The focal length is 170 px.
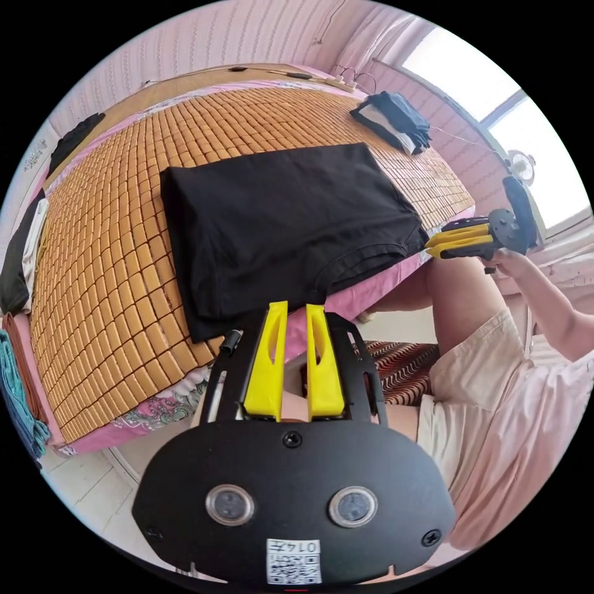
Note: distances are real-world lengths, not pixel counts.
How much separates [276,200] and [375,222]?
0.619 ft

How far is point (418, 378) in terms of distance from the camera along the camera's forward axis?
0.310 metres

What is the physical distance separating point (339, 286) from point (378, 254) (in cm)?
10.1

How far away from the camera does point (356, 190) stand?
0.305 meters

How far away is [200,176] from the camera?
22.9 centimetres

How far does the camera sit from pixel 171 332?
19.0cm

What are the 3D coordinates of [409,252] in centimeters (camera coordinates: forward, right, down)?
(32.2, 23.6, -10.8)

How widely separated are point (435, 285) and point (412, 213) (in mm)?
193

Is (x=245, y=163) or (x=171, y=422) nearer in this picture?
(x=171, y=422)

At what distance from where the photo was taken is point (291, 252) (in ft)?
0.794

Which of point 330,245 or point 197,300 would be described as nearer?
point 197,300

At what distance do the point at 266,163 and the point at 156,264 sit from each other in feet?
0.880

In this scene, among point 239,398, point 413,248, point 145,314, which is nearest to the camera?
point 239,398

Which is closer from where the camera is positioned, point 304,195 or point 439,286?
point 304,195

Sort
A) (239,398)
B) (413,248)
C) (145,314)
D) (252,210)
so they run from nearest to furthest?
(239,398) → (145,314) → (252,210) → (413,248)

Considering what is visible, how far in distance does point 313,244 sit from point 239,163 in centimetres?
22.2

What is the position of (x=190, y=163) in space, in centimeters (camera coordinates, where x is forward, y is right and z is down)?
(23.6, -21.5, -27.4)

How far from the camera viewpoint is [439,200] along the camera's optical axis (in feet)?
1.382

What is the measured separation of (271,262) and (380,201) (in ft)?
0.929

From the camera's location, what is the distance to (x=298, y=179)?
27.6cm

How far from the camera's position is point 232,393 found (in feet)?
0.208

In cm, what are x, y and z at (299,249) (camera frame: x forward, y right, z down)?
(24.6, 0.1, -7.8)

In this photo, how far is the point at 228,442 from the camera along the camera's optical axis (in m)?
0.043
